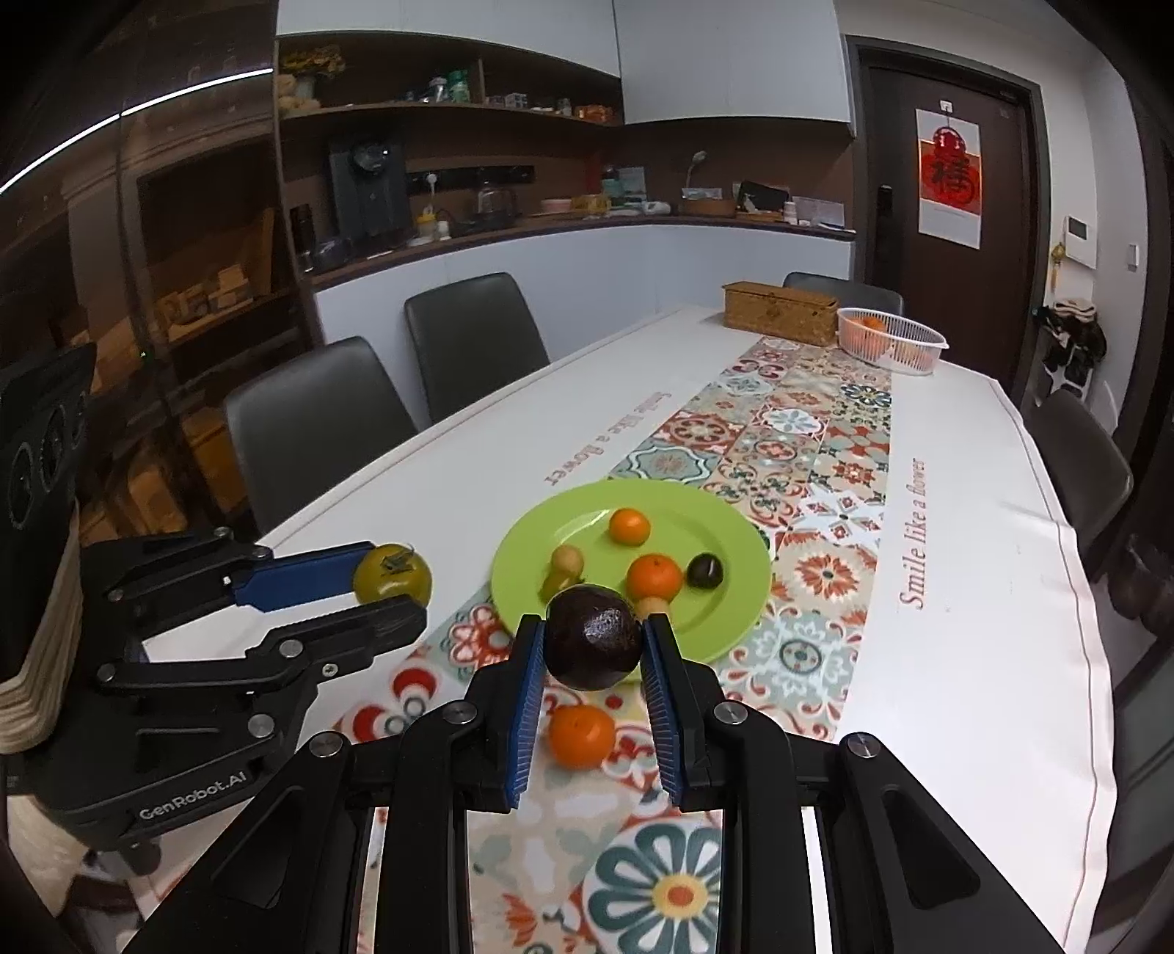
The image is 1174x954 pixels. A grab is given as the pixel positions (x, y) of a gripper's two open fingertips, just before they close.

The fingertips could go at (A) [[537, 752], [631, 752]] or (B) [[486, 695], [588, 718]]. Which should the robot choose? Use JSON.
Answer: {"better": "A", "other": "finger_hits_object"}

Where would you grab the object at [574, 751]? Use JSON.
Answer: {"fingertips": [[534, 757], [633, 735]]}

